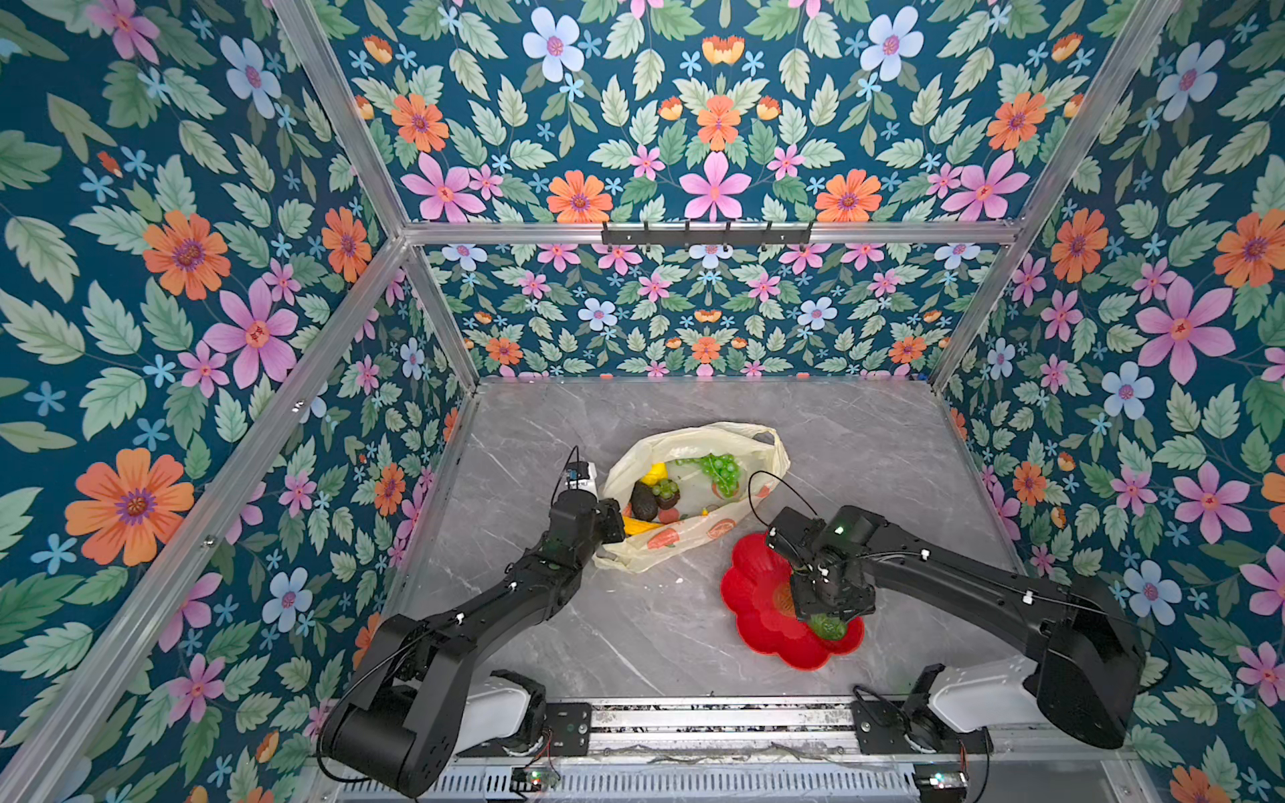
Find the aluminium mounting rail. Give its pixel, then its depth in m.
(626, 752), 0.737 m
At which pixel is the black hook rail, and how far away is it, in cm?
(688, 237), 93.9 cm
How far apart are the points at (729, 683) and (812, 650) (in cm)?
14.7
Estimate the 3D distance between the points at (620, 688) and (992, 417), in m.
0.938
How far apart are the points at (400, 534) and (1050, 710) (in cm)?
104.7
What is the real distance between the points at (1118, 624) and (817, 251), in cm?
78.5
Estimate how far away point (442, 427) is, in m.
1.151
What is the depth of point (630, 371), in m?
1.250
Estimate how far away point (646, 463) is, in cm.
93.3
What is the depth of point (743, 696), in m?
0.791
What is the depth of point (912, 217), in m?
0.943
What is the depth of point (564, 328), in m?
1.152
